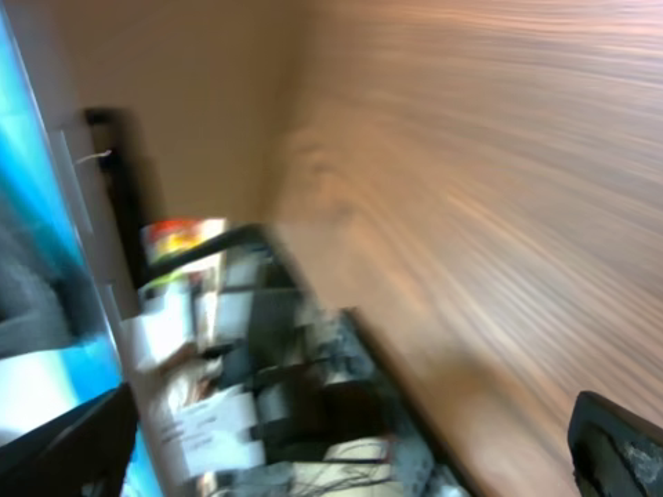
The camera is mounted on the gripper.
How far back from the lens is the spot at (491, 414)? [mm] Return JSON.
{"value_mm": 370}
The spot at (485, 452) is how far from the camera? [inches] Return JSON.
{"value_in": 14.9}
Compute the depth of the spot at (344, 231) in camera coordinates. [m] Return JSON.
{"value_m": 0.634}
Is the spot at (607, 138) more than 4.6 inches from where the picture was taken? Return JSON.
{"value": true}
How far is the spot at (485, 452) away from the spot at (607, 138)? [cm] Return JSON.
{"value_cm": 27.0}
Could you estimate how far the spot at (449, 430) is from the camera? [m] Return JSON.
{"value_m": 0.422}
